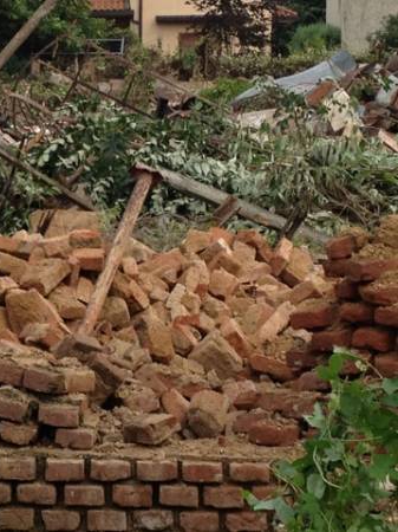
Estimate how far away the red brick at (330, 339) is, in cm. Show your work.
Endpoints: (309, 343), (351, 337)
Real size: about 16.4 cm
Size in the image = sqrt((351 - 309)^2 + (343 - 337)^2) = 42 px
Focal length: about 1590 px
Depth = focal length * real size / size in the image = 1590 * 16.4 / 42 = 620.9 cm
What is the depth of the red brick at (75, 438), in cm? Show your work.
Endpoints: (54, 438), (97, 438)
Real size: about 15.4 cm
Size in the image = 97 - 54 = 43 px
Depth = focal length * real size / size in the image = 1590 * 15.4 / 43 = 569.4 cm
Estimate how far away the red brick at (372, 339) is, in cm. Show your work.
Endpoints: (351, 335), (394, 343)
Real size: about 16.4 cm
Size in the image = sqrt((394 - 351)^2 + (343 - 335)^2) = 44 px
Depth = focal length * real size / size in the image = 1590 * 16.4 / 44 = 592.6 cm
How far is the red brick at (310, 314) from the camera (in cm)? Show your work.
Endpoints: (290, 316), (335, 316)
Real size: about 18.1 cm
Size in the image = 335 - 290 = 45 px
Depth = focal length * real size / size in the image = 1590 * 18.1 / 45 = 639.5 cm
